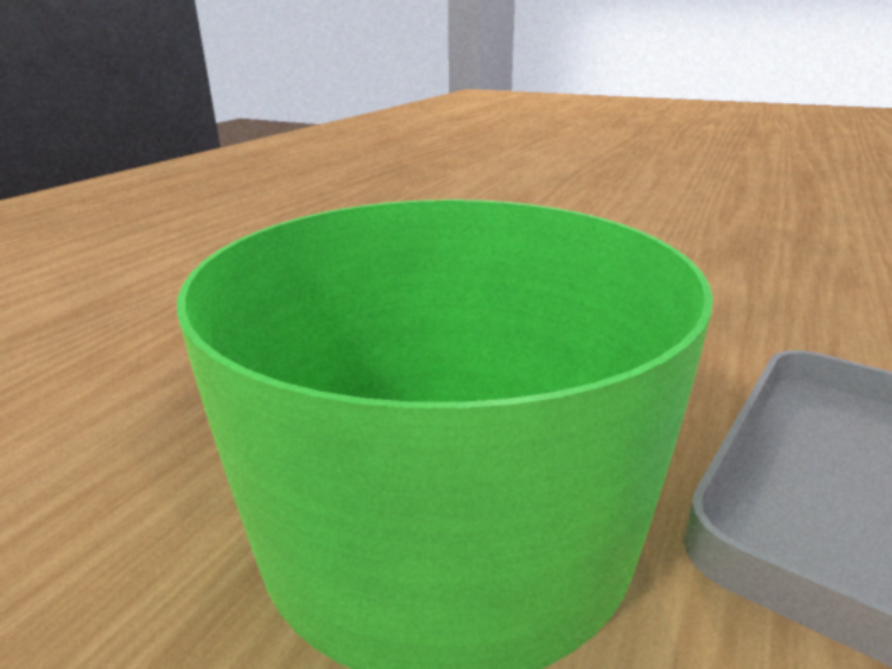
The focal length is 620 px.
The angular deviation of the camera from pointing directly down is 63 deg.
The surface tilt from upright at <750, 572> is 0 deg.
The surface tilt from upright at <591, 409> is 2 deg.
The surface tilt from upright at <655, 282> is 2 deg.
